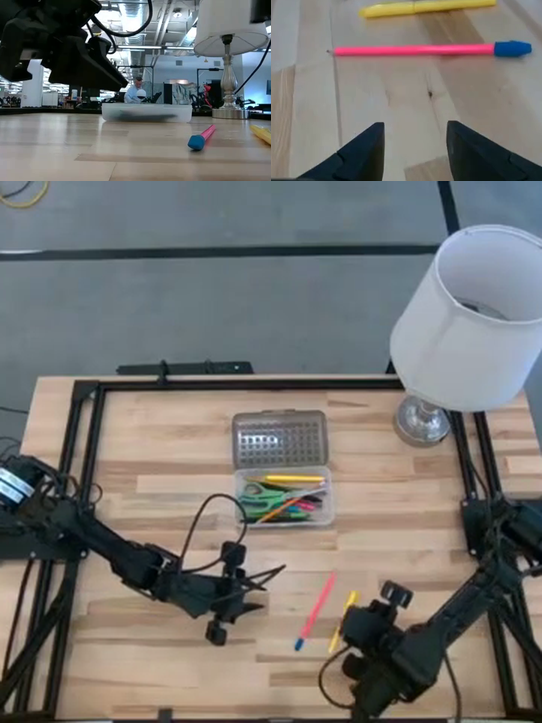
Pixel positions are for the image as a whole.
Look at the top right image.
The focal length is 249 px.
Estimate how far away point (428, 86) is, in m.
0.194
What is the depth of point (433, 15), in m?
0.242
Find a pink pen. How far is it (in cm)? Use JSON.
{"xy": [427, 49], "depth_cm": 21.2}
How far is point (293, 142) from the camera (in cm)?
20.3
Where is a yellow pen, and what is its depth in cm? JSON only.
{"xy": [427, 6], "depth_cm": 24.4}
